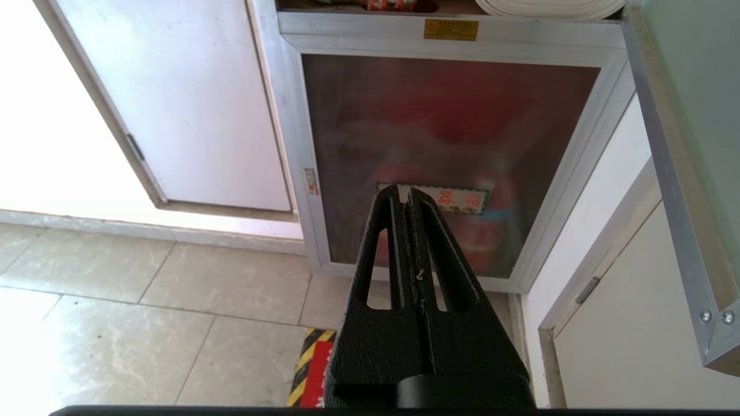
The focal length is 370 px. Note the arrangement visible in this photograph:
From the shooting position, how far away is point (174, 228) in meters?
1.457

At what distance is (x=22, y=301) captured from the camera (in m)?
1.324

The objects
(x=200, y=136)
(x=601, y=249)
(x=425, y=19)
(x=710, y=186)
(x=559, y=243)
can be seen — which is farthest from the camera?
(x=200, y=136)

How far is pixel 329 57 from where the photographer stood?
71.1 cm

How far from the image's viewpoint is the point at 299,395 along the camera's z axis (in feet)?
3.614

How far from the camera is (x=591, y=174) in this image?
83.1cm

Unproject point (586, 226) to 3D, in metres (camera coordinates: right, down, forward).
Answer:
(0.478, 0.040, 0.829)

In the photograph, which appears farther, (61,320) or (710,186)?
(61,320)

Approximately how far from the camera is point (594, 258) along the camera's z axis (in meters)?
0.806

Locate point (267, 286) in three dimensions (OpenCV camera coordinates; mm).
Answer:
(-378, 284, 1365)

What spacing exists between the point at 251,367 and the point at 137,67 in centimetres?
93.5

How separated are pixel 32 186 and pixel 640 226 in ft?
6.240

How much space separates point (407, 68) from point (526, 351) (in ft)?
2.944

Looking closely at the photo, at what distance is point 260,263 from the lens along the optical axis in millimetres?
1435

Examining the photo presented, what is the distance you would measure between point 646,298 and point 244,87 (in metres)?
1.032

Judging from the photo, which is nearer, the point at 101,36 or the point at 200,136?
the point at 101,36

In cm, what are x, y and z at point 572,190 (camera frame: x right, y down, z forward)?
(46.8, -4.0, 86.8)

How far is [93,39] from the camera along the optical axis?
982 millimetres

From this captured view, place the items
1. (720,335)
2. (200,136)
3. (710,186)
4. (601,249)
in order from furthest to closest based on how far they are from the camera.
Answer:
(200,136) → (601,249) → (710,186) → (720,335)

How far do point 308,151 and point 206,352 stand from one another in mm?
774

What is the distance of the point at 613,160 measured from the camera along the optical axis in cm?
74.5

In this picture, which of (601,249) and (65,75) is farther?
(65,75)

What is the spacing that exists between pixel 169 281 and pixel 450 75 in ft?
4.040
